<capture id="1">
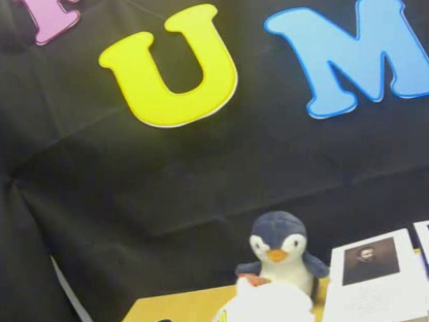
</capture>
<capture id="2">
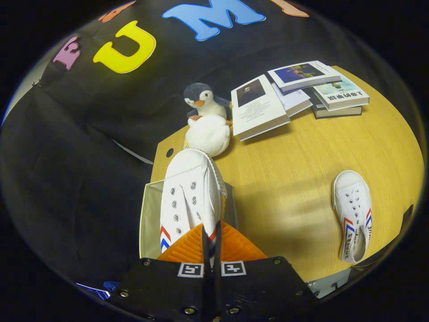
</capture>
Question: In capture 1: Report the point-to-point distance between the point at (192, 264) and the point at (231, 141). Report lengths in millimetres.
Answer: 396

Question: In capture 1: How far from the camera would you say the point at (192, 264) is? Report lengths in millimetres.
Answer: 873

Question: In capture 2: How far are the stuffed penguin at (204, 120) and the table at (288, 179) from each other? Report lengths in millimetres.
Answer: 320

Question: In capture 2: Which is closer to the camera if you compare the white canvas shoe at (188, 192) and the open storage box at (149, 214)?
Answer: white canvas shoe

